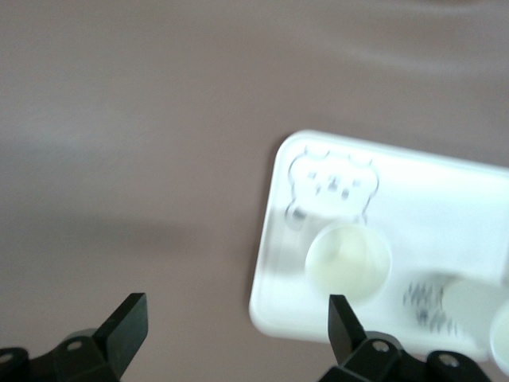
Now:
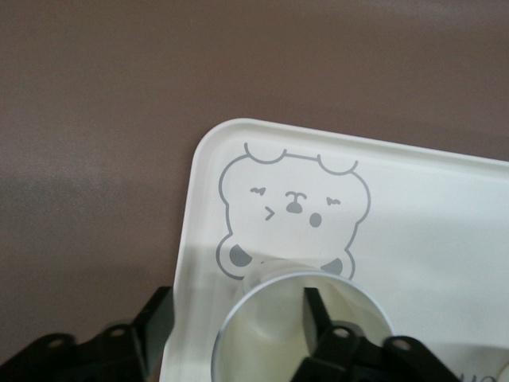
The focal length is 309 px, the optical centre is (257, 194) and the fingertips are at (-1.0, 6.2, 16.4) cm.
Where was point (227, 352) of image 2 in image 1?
[307, 269]
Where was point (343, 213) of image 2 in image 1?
[362, 190]
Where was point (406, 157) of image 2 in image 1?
[403, 156]
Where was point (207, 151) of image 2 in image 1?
[283, 151]
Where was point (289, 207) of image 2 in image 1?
[329, 186]
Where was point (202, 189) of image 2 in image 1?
[279, 175]
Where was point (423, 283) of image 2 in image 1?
[407, 232]
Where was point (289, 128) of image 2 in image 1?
[332, 137]
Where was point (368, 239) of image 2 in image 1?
[376, 206]
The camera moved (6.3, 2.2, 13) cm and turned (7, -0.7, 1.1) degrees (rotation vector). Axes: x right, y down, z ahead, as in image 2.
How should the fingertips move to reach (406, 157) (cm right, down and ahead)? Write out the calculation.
Match in image 1: (403, 156)
Lens distortion: small
Corrected for the turn = (403, 156) rotated by (-7, 0.7, -1.1) degrees = (406, 191)
Disparity in y = 191 - 157 = 34 px
Pixels from centre = 191 - 194 = -3 px
Depth = (focal length * move down - pixels from centre * move ahead) / disparity = (309 * 2.2 - (-3) * 13) / 34 = (679.8 - (-39)) / 34 = 718.8 / 34 = 21.1 cm
Right of the camera = (x - centre x) * depth / focal length = (406 - 257) * 21.1 / 309 = 10.2 cm
Down from the camera = (y - centre y) * depth / focal length = (157 - 194) * 21.1 / 309 = -2.5 cm
From the fingertips = (right, down, depth) - fingertips = (10.2, -2.5, 21.1) - (-1.0, 6.2, 16.4) = (11.2, -8.7, 4.7) cm
Is that point where the fingertips would close? no
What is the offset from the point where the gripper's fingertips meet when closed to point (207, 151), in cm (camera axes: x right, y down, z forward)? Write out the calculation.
Match in image 1: (283, 151)
Lens distortion: small
Corrected for the turn = (283, 151) rotated by (-7, 0.7, -1.1) degrees = (286, 188)
Disparity in x = 286 - 207 = 79 px
Pixels from centre = 286 - 257 = 29 px
Depth = (focal length * move right - pixels from centre * move ahead) / disparity = (309 * 6.3 - 29 * 13) / 79 = (1946.7 - 377) / 79 = 1569.7 / 79 = 19.9 cm
Right of the camera = (x - centre x) * depth / focal length = (207 - 257) * 19.9 / 309 = -3.2 cm
Down from the camera = (y - centre y) * depth / focal length = (151 - 194) * 19.9 / 309 = -2.8 cm
From the fingertips = (right, down, depth) - fingertips = (-3.2, -2.8, 19.9) - (-1.0, 6.2, 16.4) = (-2.2, -9.0, 3.5) cm
Is that point where the fingertips would close? no
